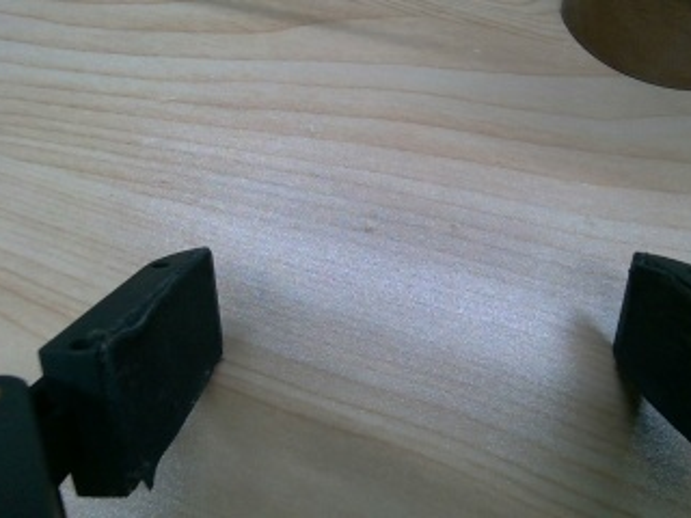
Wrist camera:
The real-world distance between the spot at pixel (493, 203) and the spot at pixel (102, 212) is approximately 3.8 in.
From the viewpoint of this photo, the spot at pixel (361, 178) is 4.7 in away.
The distance from the spot at pixel (396, 173) to the spot at pixel (674, 413) is 3.1 in.
From where the picture was taken, the spot at pixel (396, 173) is about 4.7 in away.
